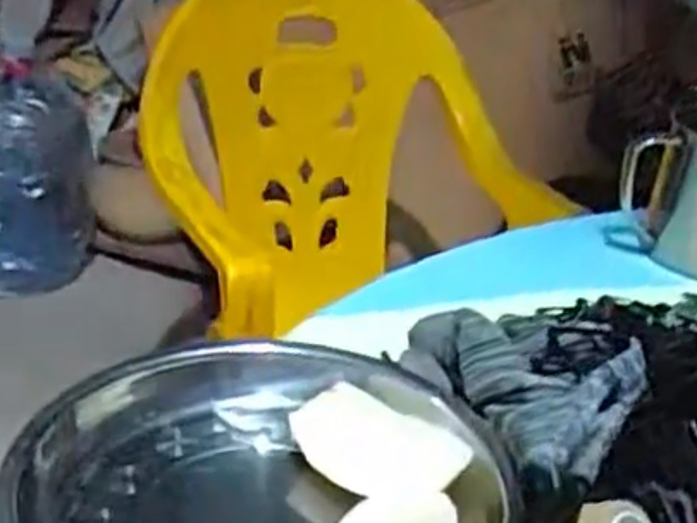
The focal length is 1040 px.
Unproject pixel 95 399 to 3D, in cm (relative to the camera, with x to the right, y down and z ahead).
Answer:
(-10.5, 5.7, 42.7)

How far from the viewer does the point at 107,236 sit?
2466 mm

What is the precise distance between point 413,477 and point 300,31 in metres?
1.211

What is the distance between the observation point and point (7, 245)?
2346 mm

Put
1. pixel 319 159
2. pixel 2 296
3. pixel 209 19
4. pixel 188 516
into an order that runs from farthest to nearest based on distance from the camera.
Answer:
pixel 2 296 → pixel 319 159 → pixel 209 19 → pixel 188 516

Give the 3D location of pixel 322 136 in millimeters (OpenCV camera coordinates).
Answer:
(-39, -185, 1574)

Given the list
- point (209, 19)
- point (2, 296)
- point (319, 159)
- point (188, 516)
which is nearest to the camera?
point (188, 516)

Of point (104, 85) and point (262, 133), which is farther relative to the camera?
point (104, 85)

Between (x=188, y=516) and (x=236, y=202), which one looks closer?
(x=188, y=516)

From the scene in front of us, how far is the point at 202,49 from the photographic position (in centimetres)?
143.9

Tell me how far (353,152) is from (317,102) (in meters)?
0.103

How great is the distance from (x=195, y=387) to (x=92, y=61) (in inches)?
95.25

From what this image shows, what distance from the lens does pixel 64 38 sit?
9.086 feet

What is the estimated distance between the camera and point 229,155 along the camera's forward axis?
1545 mm

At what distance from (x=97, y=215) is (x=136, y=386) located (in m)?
2.027

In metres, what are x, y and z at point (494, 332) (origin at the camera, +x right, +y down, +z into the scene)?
(0.063, 0.031, 0.447)

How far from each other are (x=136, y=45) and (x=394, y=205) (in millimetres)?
993

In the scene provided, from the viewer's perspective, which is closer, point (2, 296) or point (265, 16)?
point (265, 16)

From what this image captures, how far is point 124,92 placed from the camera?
271.8 cm

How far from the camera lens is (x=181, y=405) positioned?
17.52 inches

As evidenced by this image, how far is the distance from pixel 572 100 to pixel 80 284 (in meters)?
1.213

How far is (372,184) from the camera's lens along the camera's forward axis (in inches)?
65.38

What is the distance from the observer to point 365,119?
1628 mm
